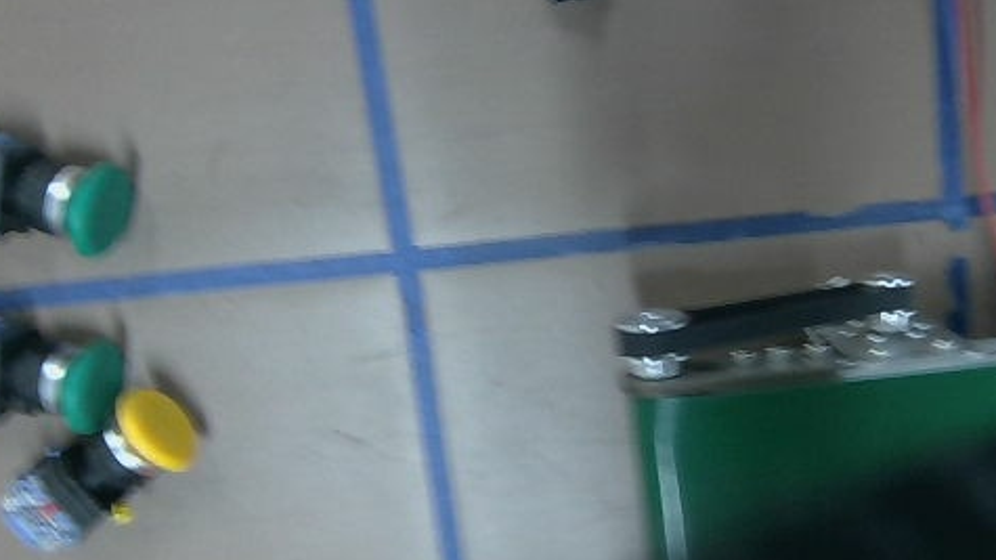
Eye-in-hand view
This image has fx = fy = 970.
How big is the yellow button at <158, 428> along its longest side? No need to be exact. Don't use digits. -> Four centimetres
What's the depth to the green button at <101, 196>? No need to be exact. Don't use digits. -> Thirty-seven centimetres
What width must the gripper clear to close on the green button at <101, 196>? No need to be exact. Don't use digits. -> Two centimetres
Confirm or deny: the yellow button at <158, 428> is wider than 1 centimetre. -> Yes
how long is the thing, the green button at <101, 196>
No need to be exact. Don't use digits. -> Four centimetres
